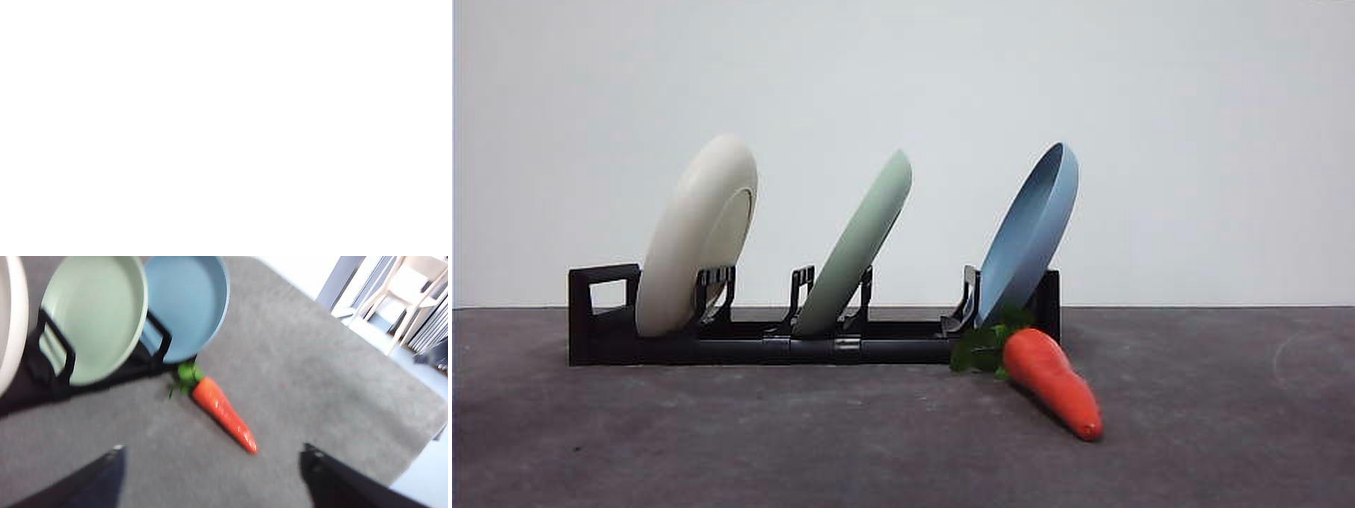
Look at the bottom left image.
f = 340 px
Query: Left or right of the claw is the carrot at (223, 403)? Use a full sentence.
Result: To center on the carrot at (223, 403), the arm must translate right.
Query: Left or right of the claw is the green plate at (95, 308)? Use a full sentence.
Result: To center on the green plate at (95, 308), the arm must translate left.
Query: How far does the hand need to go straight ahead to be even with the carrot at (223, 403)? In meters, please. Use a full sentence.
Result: Projected onto the approach axis, the distance from the fingertips to the carrot at (223, 403) comes to 0.37 m.
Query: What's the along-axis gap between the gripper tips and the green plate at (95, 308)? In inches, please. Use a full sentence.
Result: Depth-wise, along the approach, the green plate at (95, 308) lies in front of the fingers by 15 in.
